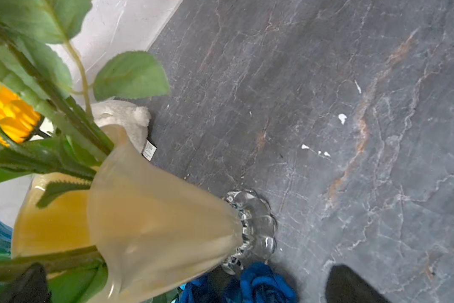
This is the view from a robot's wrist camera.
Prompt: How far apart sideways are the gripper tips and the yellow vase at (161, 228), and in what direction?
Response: 0.9 inches left

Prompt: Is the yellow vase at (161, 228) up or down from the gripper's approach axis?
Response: down

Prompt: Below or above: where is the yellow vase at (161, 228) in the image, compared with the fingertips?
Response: above

